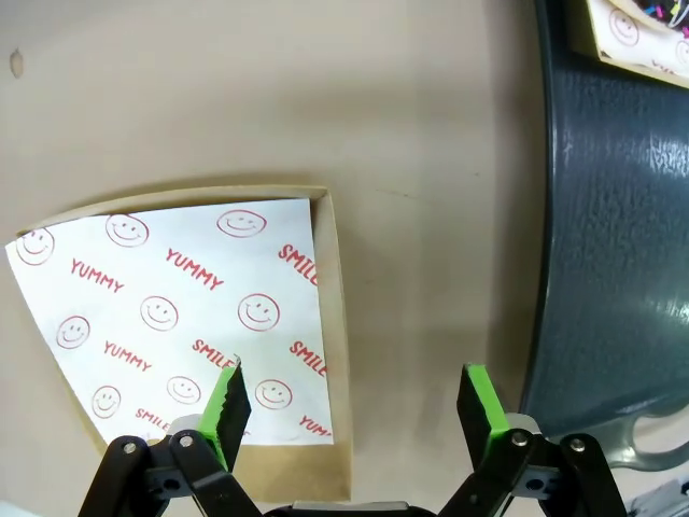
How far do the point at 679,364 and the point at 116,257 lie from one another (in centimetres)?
30.7

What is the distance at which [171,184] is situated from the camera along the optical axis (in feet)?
0.46

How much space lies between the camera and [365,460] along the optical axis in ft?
0.62

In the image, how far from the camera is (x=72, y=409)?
0.18 m

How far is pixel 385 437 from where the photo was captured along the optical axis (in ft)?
0.60

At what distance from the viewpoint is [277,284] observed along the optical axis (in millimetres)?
150

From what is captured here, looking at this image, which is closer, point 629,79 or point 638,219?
point 629,79

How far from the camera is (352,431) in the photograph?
0.17 m

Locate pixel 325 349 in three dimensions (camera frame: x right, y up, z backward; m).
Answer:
(-0.010, -0.035, -0.162)

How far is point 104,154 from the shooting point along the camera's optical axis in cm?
13.5

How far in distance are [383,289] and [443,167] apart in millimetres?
53

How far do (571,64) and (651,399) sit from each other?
204 mm

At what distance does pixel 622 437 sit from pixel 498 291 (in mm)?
140

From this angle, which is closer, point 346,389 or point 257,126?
point 257,126

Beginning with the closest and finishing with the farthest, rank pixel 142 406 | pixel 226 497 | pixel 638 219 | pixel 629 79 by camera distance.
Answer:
pixel 226 497 < pixel 629 79 < pixel 638 219 < pixel 142 406

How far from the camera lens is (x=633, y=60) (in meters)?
0.11

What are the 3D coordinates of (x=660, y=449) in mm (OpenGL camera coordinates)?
(209, -123, -182)

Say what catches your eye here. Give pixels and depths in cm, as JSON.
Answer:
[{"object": "empty box", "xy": [336, 355], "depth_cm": 16.1}]
